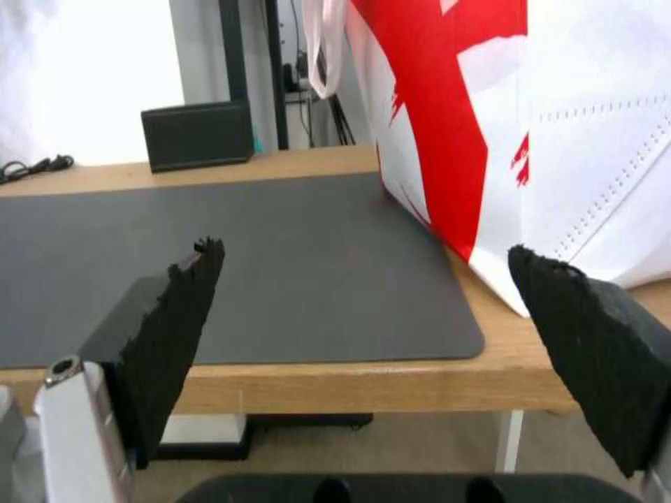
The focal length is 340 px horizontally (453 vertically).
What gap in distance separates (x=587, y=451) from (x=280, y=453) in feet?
3.236

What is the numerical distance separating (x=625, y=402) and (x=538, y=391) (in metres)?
0.126

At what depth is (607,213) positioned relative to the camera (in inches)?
8.58

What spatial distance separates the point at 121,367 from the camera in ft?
0.245

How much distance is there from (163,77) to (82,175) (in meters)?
0.255

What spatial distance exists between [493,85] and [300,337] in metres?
0.164

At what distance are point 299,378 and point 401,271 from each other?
11.8 centimetres

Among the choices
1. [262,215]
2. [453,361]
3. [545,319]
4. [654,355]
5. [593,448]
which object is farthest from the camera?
[593,448]

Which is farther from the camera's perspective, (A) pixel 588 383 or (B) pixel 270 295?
(B) pixel 270 295

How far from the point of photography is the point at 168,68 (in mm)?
814

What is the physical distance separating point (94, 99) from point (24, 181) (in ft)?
0.697

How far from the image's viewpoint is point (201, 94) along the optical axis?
3.013 ft

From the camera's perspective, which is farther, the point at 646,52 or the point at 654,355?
the point at 646,52

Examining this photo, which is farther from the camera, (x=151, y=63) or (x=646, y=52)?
(x=151, y=63)

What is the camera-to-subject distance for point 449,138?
225mm

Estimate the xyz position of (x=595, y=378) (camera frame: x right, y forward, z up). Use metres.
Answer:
(0.066, 0.086, -0.025)

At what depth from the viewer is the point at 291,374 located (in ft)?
0.604

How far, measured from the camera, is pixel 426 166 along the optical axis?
0.246m

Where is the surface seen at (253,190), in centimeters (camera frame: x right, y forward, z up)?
(-12.5, 50.4, 6.6)

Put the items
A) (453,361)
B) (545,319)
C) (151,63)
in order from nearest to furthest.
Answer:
(545,319) → (453,361) → (151,63)

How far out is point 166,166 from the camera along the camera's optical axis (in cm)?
71.5

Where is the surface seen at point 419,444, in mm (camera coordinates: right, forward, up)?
(279, 1152, -502)

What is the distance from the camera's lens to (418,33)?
0.220 meters
